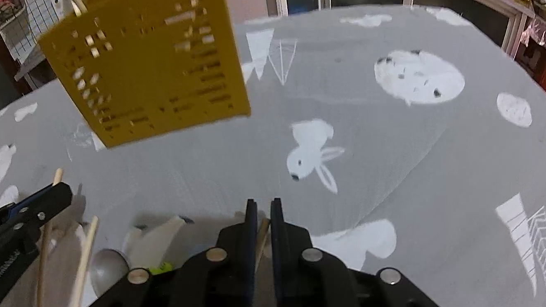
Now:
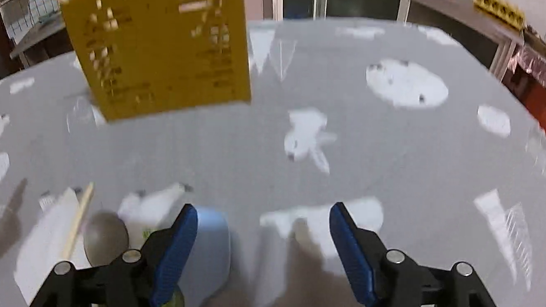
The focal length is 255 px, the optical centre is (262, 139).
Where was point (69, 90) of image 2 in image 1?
[69, 115]
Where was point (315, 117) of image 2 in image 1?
[320, 129]
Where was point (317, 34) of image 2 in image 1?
[320, 29]
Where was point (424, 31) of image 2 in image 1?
[433, 13]
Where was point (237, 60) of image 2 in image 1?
[228, 72]
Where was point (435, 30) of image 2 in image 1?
[444, 11]
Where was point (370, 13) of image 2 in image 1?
out of view
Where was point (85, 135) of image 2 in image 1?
[86, 164]
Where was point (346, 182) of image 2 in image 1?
[355, 202]
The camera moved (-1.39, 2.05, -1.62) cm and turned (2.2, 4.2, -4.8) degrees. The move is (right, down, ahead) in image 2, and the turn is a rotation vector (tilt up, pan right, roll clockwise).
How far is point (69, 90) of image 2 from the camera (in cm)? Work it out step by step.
In image 1: (69, 115)
Lens distortion: too large to triangulate
Estimated depth ≈ 26.8 cm
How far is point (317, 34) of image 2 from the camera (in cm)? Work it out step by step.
In image 1: (320, 29)
Lens distortion: too large to triangulate
Estimated depth ≈ 33.3 cm
